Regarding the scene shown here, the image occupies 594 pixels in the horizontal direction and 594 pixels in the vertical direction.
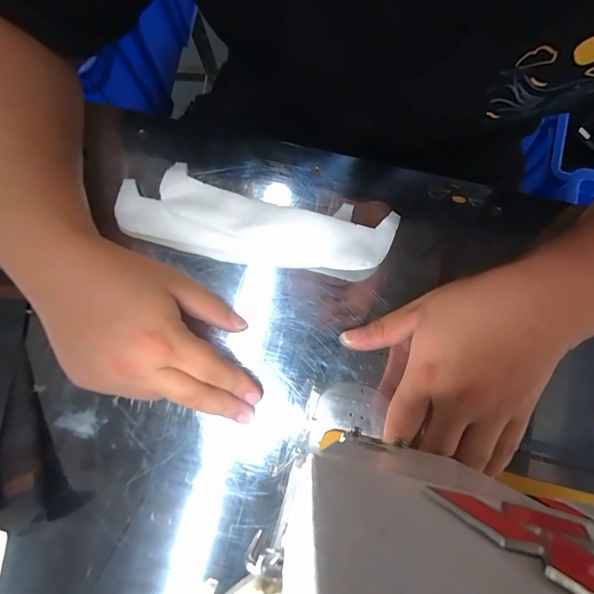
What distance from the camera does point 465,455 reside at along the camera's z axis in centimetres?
22.8

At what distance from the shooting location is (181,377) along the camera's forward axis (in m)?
0.238

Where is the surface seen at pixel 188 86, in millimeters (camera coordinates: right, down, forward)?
(-296, -574, 988)

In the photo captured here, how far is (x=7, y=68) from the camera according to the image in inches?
10.95

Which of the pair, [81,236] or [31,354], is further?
[31,354]

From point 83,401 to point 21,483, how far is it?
68 mm

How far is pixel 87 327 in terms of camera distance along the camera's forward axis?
0.735 ft

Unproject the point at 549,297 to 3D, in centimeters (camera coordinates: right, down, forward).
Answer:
(15.4, 0.1, 20.6)

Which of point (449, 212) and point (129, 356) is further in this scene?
point (449, 212)

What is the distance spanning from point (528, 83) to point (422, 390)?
22.7 centimetres

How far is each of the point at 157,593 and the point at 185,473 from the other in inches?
2.97

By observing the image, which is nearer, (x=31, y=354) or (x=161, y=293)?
(x=161, y=293)

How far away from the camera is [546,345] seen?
0.207 m

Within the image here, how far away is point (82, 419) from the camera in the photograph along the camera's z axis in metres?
0.282

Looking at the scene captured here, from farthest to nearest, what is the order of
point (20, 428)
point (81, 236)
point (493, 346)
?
point (20, 428)
point (81, 236)
point (493, 346)

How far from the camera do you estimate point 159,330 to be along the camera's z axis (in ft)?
0.747

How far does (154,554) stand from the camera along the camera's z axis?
247 millimetres

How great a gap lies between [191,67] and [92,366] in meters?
1.012

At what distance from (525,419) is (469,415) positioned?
0.133ft

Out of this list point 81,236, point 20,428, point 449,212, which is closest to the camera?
point 81,236

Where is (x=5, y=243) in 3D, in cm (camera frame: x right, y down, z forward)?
(-19.2, -3.5, 23.9)

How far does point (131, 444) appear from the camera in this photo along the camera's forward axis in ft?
0.907

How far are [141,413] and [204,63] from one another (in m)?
1.035
